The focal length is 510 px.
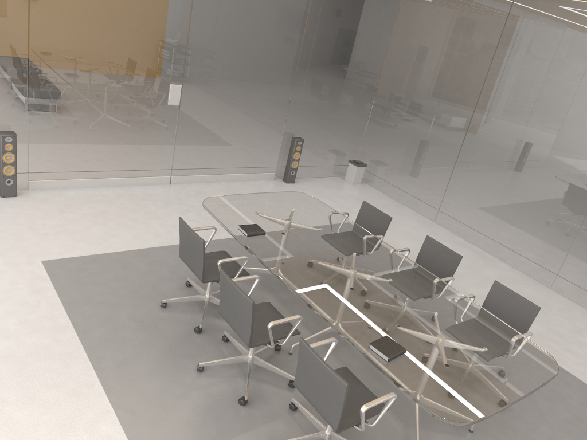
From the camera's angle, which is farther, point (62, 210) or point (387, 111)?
point (387, 111)

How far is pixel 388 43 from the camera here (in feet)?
26.2

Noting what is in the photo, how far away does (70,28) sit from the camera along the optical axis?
527 centimetres

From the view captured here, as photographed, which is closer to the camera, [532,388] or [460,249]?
[532,388]

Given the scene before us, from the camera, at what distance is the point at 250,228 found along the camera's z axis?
169 inches

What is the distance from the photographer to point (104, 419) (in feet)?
10.3

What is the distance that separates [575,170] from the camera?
5.98m

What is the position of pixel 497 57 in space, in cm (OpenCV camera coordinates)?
(266, -212, 662)

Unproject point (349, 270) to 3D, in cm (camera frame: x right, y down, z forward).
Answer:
(44, 40, 405)

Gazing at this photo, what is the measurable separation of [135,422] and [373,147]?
6285 millimetres

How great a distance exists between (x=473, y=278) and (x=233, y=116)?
374cm

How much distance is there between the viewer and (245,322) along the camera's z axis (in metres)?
3.36

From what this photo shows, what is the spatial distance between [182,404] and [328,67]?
5.55m

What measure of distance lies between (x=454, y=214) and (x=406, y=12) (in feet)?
10.3

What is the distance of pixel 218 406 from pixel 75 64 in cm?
400

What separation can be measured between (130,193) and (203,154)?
3.83ft

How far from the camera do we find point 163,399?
133 inches

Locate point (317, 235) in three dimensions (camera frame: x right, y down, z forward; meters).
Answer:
(0.21, 0.14, 4.52)

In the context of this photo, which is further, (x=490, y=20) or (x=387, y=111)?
(x=387, y=111)

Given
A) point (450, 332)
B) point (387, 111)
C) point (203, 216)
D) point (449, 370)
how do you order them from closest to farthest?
point (449, 370) < point (450, 332) < point (203, 216) < point (387, 111)

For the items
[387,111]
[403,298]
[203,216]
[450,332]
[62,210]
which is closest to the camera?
[450,332]

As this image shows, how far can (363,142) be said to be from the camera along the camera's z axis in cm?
863

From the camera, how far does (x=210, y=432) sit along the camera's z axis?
127 inches
